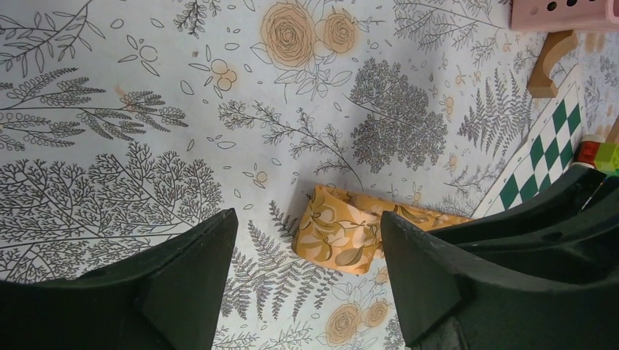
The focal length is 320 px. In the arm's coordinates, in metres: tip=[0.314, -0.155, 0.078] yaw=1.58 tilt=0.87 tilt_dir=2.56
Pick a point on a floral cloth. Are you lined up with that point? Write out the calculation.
Floral cloth: at (338, 243)
Going straight down, the gripper lands at: (249, 190)
Offset right in the image ≈ 0.044 m
Offset up in the image ≈ -0.032 m
Image right, in the arm's axes = (cos(yaw), sin(yaw)) = (cos(1.58), sin(1.58)) = (-0.009, 1.000)
Image up, in the arm's axes = (-sin(yaw), cos(yaw)) = (-1.000, -0.009)
Move = offset right · image right + offset up · image up = 0.044 · (-0.009, 1.000) + (-0.032) · (-1.000, -0.009) = (0.032, 0.044) m
Target = tip + move = (0.314, -0.155) + (0.032, 0.044) = (0.346, -0.111) m
Distance to move = √(0.032² + 0.044²) = 0.054 m
Lined up (within 0.02 m)? 0.054 ≥ 0.02, so no
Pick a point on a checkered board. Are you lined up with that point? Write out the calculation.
Checkered board: at (540, 160)
Going straight down, the gripper lands at: (249, 190)
Offset right in the image ≈ 0.422 m
Offset up in the image ≈ -0.009 m (as if seen from straight overhead; perspective puts the point's pixel above the landing spot)
Image right, in the arm's axes = (cos(yaw), sin(yaw)) = (cos(1.58), sin(1.58)) = (-0.009, 1.000)
Image up, in the arm's axes = (-sin(yaw), cos(yaw)) = (-1.000, -0.009)
Move = offset right · image right + offset up · image up = 0.422 · (-0.009, 1.000) + (-0.009) · (-1.000, -0.009) = (0.005, 0.422) m
Target = tip + move = (0.314, -0.155) + (0.005, 0.422) = (0.319, 0.267) m
Distance to move = √(0.005² + 0.422²) = 0.422 m
Lined up (within 0.02 m)? 0.422 ≥ 0.02, so no
